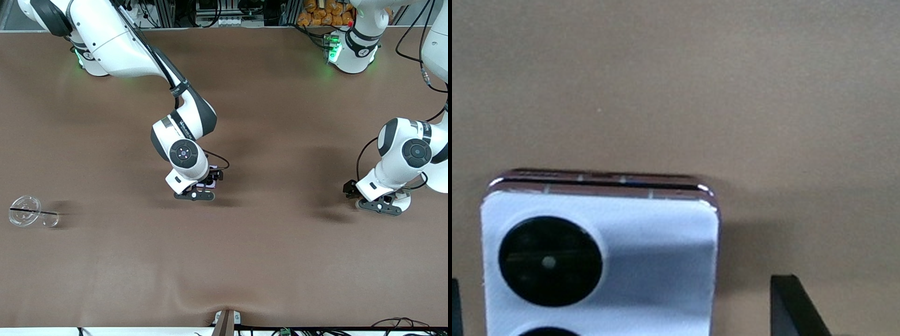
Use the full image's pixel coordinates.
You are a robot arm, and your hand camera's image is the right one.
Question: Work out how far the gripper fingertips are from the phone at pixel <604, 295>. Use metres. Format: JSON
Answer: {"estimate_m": 0.006}

